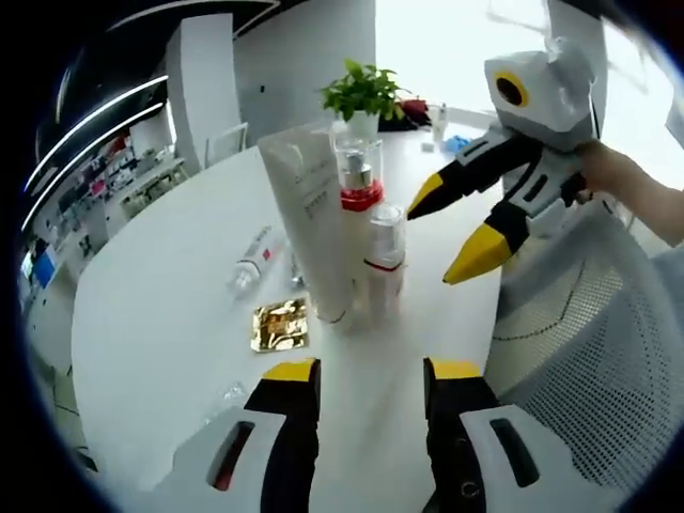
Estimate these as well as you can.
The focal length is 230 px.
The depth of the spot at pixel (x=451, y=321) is 8.9 inches.
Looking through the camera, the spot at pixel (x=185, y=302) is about 9.8 inches away.
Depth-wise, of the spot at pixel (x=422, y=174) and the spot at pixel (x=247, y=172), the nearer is the spot at pixel (x=422, y=174).
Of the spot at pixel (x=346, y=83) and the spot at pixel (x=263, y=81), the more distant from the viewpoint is the spot at pixel (x=263, y=81).
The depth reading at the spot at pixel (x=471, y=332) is 8.4 inches.
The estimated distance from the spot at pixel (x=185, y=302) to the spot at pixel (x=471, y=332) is 14.7 inches.
